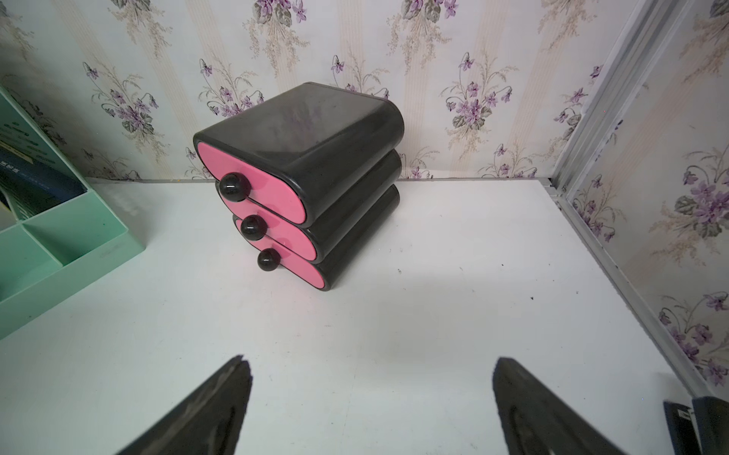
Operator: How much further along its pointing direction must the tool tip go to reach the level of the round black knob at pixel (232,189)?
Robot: 0.189 m.
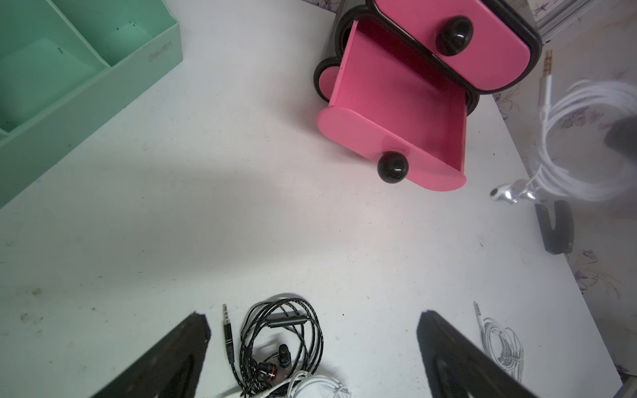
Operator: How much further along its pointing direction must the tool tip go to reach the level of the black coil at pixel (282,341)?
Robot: 0.068 m.
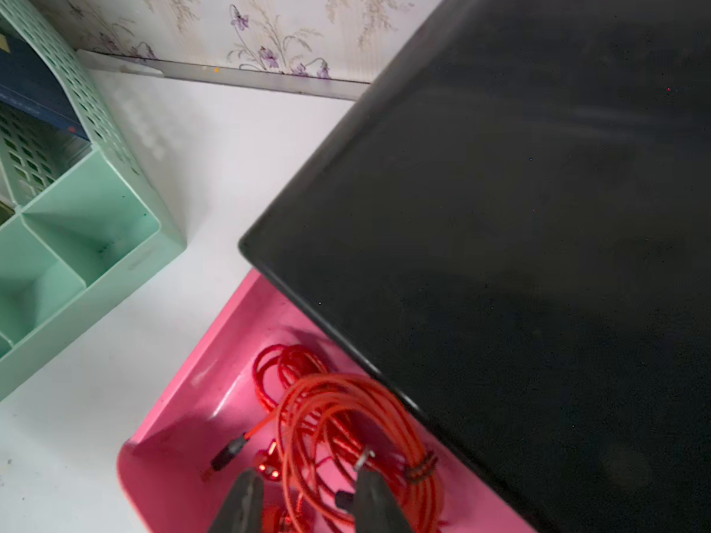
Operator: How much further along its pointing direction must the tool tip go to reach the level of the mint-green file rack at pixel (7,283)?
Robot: 0.251 m.
